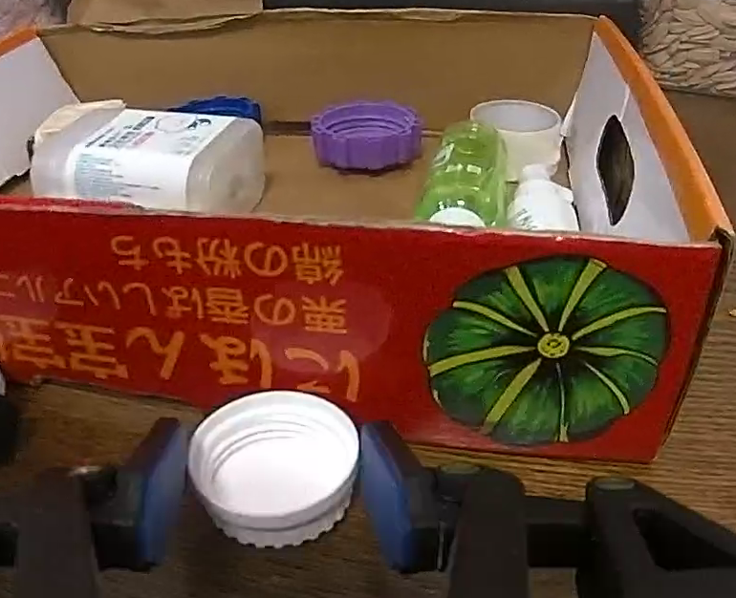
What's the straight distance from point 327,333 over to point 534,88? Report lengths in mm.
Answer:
228
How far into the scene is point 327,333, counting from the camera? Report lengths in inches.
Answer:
6.8
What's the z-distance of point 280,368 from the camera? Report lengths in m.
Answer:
0.183
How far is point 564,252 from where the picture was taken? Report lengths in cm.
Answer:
14.9
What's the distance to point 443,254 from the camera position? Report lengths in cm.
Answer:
15.4
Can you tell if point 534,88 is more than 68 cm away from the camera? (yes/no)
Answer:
no
